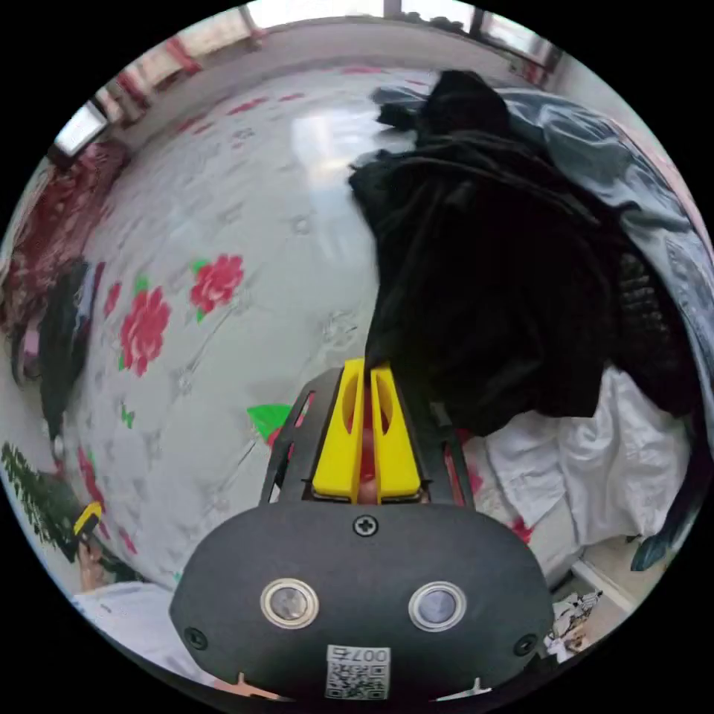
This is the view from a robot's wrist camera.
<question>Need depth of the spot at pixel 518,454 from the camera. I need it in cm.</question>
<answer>9.5 centimetres</answer>
